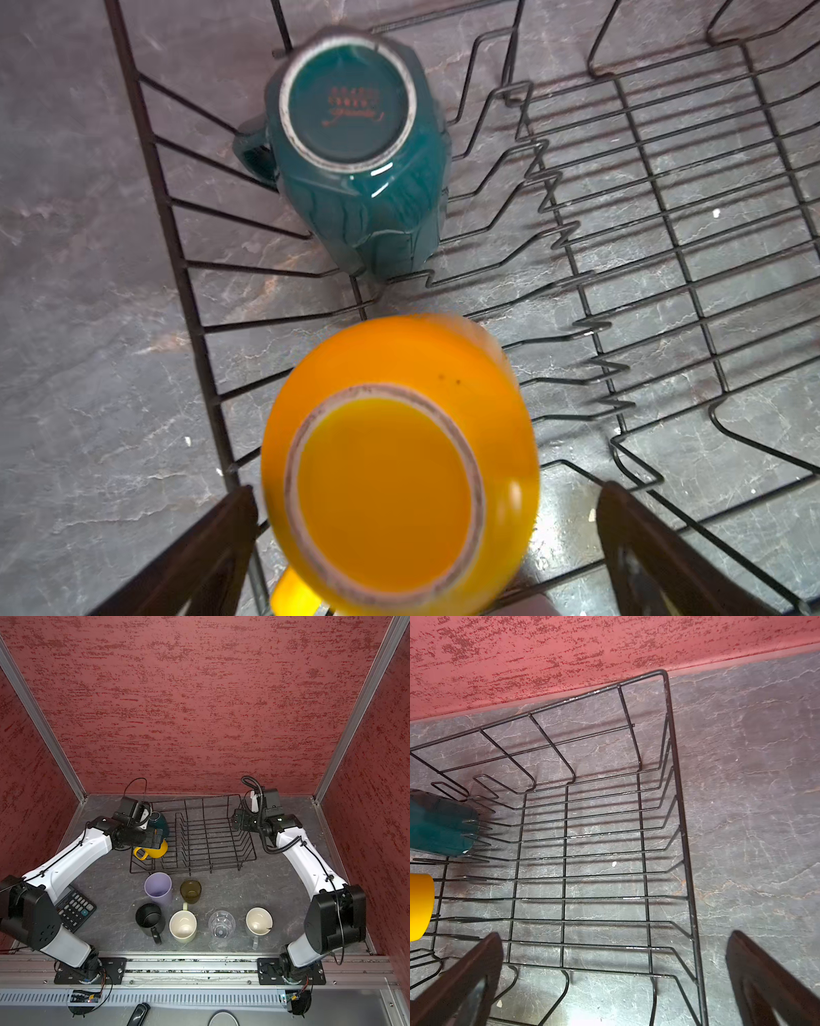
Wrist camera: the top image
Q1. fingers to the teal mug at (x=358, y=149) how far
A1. 0.105 m

